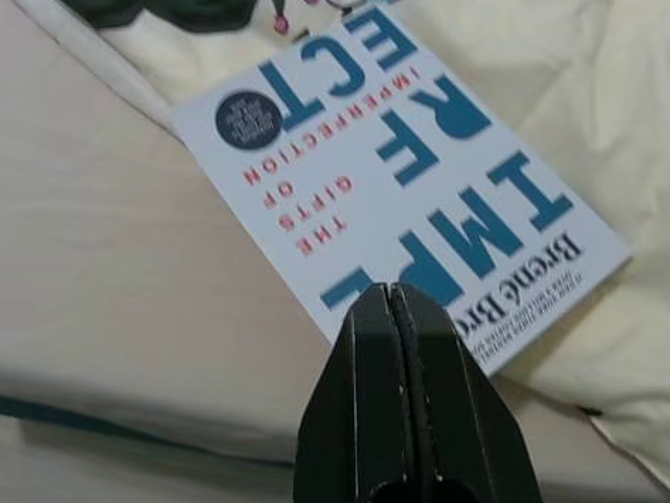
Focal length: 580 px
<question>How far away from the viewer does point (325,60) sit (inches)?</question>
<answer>12.6</answer>
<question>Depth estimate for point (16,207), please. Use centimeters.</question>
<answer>36.8</answer>
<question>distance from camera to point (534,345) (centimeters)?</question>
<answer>27.8</answer>
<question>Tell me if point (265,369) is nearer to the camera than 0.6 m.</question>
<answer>yes</answer>
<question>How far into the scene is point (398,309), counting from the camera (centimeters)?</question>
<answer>9.4</answer>
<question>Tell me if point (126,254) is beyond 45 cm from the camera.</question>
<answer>no</answer>
